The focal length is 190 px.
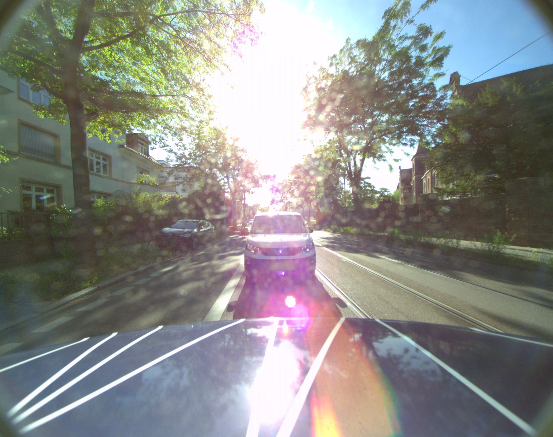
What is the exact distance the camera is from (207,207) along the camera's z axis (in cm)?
2748

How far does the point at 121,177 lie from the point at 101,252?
14.7 meters

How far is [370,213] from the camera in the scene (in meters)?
19.9

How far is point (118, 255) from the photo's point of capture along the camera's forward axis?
20.6 feet

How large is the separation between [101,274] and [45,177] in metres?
11.8

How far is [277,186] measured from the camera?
72.1 m

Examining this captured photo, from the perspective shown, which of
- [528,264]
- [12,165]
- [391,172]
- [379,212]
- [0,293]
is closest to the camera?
[0,293]

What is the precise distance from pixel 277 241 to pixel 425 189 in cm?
5992

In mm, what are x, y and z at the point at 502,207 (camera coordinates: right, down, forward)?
(9979, -584, 8624)

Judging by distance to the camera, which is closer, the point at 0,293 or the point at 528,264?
the point at 0,293

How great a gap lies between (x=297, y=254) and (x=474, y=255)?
7.18 metres

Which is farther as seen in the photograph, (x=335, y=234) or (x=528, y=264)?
(x=335, y=234)

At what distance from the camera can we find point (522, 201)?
25.7 feet

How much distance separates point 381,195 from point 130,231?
266 feet

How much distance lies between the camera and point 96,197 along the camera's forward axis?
13722 mm

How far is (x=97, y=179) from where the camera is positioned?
15.1 meters

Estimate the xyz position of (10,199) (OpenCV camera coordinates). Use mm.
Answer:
(-13762, -1077, 9988)

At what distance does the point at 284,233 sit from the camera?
21.2 feet

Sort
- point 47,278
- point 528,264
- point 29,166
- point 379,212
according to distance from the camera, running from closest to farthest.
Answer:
point 47,278 < point 528,264 < point 29,166 < point 379,212

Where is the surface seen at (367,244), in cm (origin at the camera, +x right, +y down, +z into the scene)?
(553, 144, 1193)

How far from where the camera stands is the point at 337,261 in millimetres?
7323

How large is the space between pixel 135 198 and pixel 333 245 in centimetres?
1722

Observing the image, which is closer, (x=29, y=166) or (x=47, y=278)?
(x=47, y=278)
